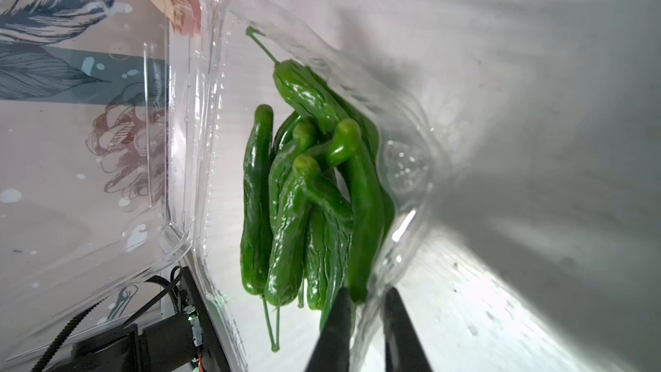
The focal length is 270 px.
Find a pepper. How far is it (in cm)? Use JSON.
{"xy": [288, 236], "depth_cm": 11.1}
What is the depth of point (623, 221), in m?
0.076
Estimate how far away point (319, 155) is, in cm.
10.2
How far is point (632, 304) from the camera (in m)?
0.077
